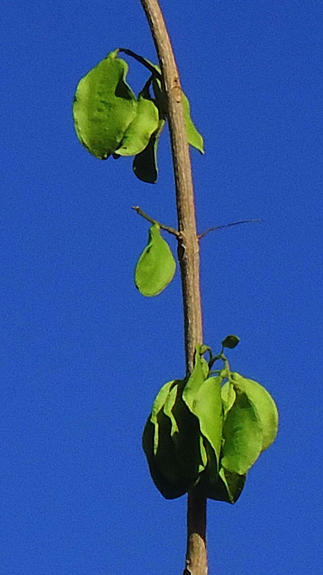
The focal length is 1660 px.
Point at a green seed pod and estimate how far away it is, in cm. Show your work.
Position in the image: (173, 442)
Edge pixels: (169, 382), (176, 497)
Size in the image = √((176 - 169)² + (497 - 382)²) = 115 px
True size ≈ 4.8 cm
Depth = focal length · true size / size in the image = 1660 · 4.8 / 115 = 69.3 cm
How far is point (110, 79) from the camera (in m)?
0.771
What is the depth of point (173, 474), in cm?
68.5
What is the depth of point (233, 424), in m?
0.695
